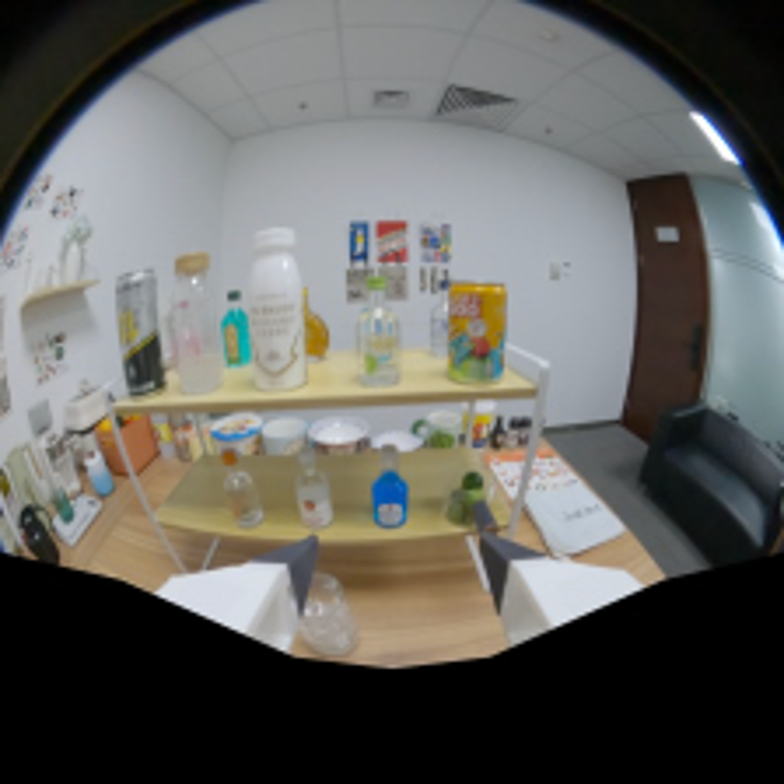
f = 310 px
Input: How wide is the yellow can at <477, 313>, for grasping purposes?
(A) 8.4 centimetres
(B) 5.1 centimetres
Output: (B)
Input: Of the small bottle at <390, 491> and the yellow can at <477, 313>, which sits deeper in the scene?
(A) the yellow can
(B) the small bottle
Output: (B)
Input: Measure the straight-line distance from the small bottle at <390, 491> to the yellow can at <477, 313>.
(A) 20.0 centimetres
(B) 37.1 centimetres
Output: (A)
